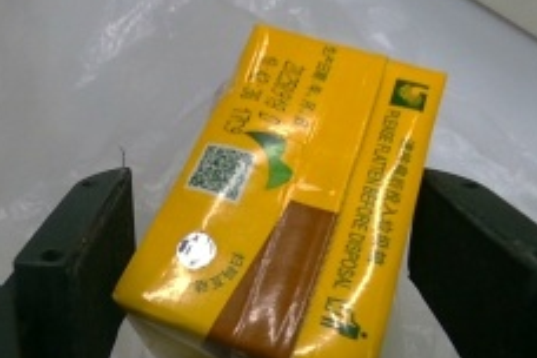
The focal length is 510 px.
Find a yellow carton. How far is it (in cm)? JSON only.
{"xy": [253, 293], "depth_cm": 7.7}
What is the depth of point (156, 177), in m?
0.21
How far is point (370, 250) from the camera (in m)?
0.08
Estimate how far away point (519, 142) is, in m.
0.21
